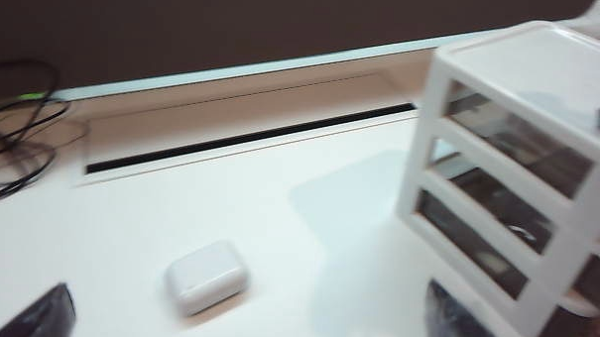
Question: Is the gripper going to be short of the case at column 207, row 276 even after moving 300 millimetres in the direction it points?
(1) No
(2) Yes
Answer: 1

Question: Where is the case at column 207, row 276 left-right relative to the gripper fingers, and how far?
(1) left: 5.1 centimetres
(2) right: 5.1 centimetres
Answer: 1

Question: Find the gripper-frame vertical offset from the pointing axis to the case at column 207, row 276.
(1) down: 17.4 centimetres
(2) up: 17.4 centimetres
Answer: 1

